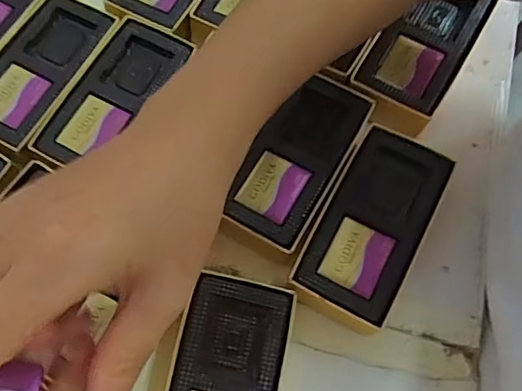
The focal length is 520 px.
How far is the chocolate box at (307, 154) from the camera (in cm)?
32.7
